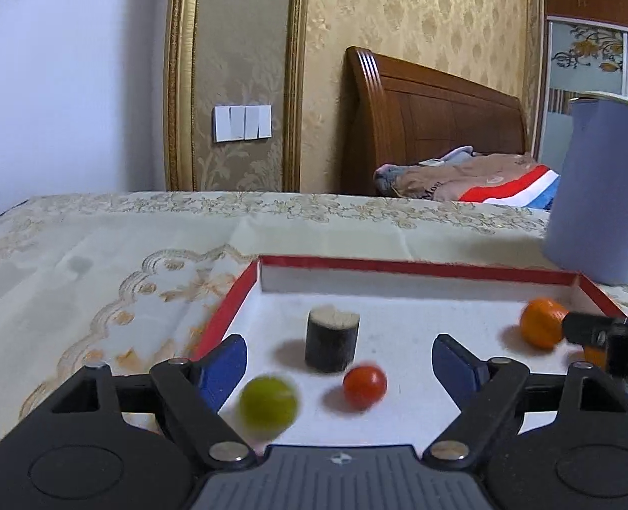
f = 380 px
Can you tell me whether point [249, 176] or point [454, 333] is closer to the camera?
point [454, 333]
Kindly provide the distance between point [249, 176] and point [450, 35]. Give it in mm. Roughly is fine.
about 1294 mm
Estimate the camera's range to point [475, 280]. Give it in mm. Roughly is fine.
about 315 mm
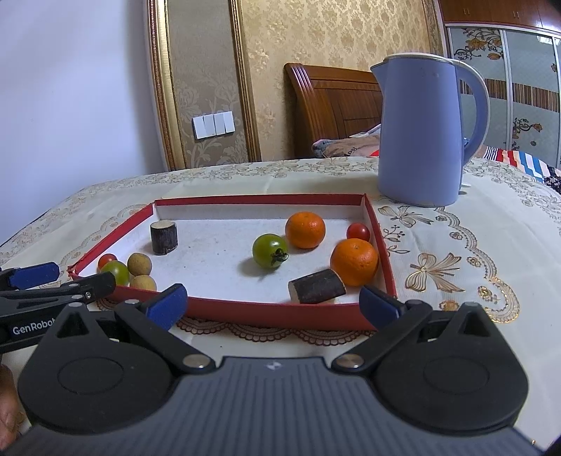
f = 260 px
Can you tell me whether point [311, 214] or point [266, 123] is closer to the camera?
point [311, 214]
Kindly provide the distance between point [298, 118] and point [288, 296]. Give it in mm. Roughly is fine.
about 1144 mm
Estimate the camera's range to point [288, 296]. Give it in mm. Roughly is fine.
about 217 mm
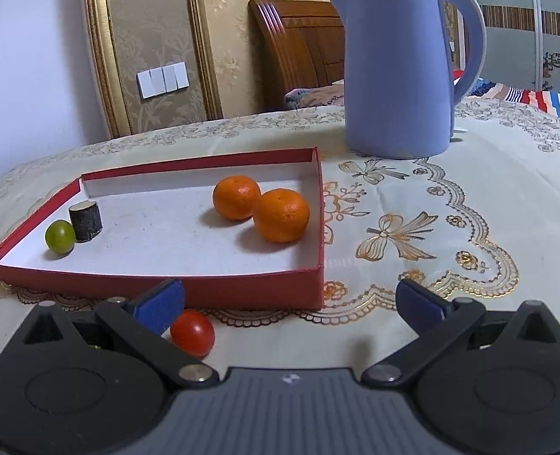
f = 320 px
Can you tell me whether point [238, 1] or point [353, 160] is closer to the camera?
point [353, 160]
Kindly provide the distance between point [353, 160] and point [270, 29]. Give it in mm. Roughly is fine.
about 973 mm
Estimate the camera's range to point [79, 183]. Give it in mm. Roughly is fine.
about 363 mm
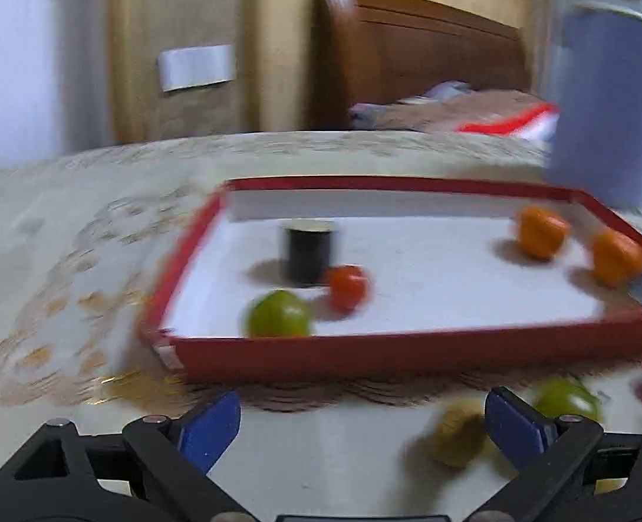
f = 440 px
Can you tell me whether point [114, 273] or point [289, 322] is closer to the camera?
point [289, 322]
Kindly provide the distance between point [551, 338] and point [135, 520]. Give it in mm. Roughly is fine.
about 190 mm
Estimate the camera's range to point [639, 72]. Give it in mm. Roughly is fine.
about 352 mm
